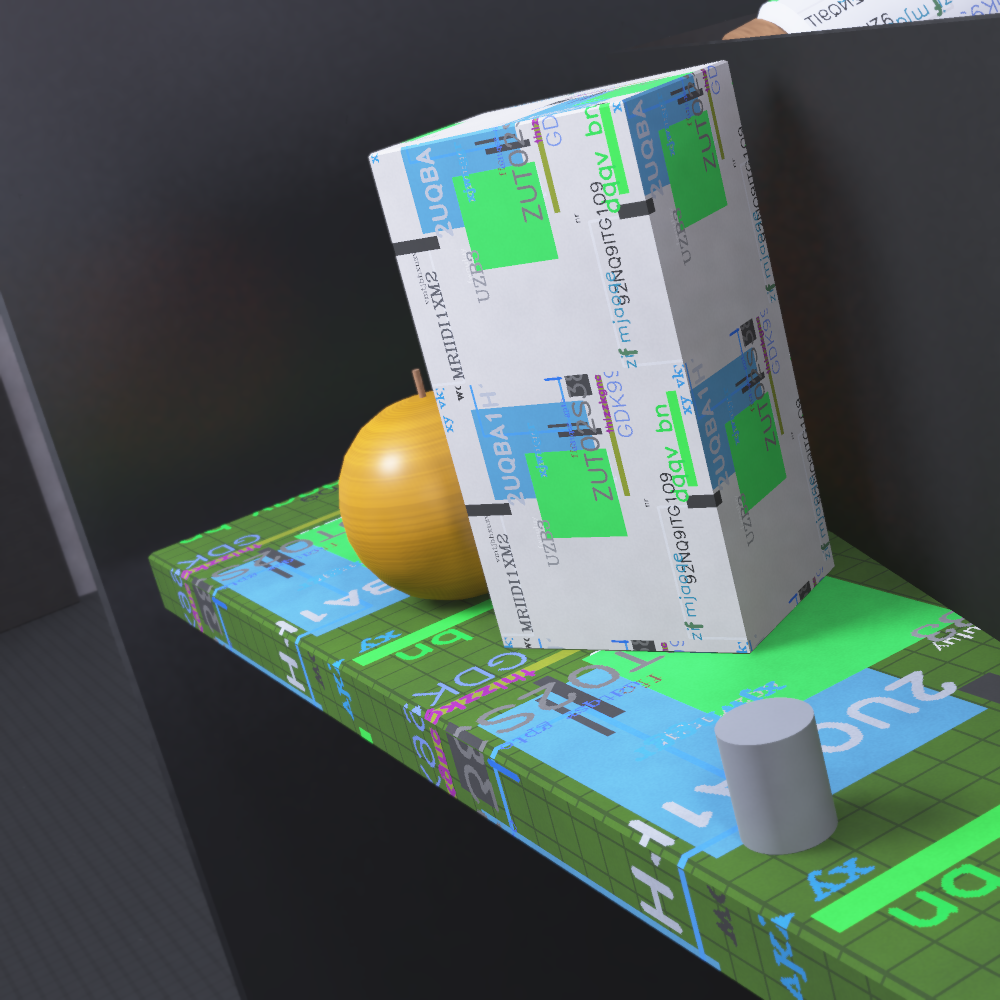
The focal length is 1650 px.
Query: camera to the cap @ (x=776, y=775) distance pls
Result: Estimated at 37.6 cm.
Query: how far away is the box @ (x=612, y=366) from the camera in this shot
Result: Its depth is about 48.1 cm.
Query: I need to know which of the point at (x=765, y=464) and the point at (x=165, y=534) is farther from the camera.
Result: The point at (x=165, y=534) is further away.
